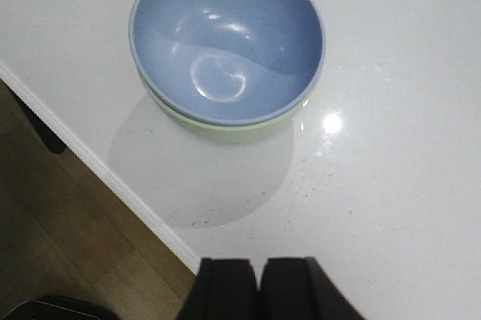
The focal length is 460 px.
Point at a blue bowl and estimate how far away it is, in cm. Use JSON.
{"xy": [227, 32], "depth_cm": 37.7}
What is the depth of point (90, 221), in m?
1.163
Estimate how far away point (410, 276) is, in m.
0.329
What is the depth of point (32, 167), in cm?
121.7
